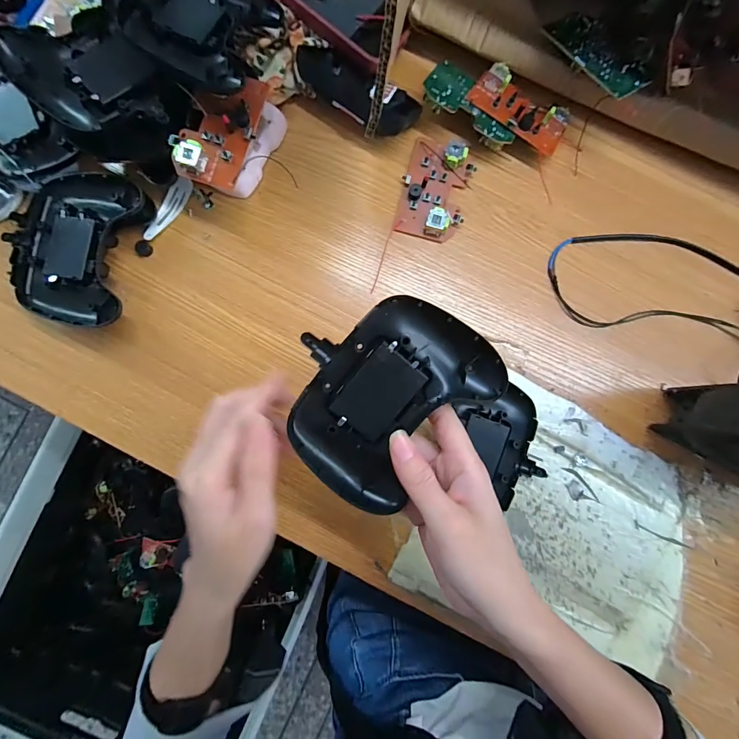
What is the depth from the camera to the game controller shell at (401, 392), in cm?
22.1
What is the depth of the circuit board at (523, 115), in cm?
33.6
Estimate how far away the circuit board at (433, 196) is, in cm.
33.3
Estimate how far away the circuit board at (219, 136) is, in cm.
29.1
